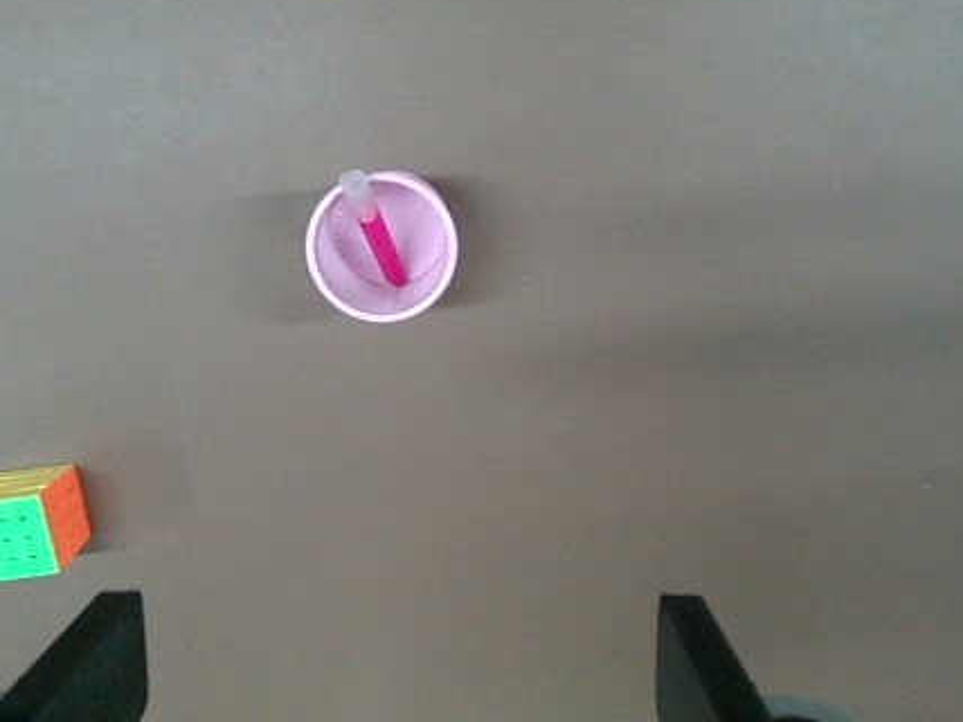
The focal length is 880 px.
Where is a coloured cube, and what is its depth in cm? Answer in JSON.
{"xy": [23, 522], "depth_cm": 59.8}
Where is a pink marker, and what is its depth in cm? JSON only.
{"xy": [352, 183], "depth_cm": 50.1}
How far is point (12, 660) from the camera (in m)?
0.685
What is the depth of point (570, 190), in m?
0.612
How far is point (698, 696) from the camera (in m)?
0.124
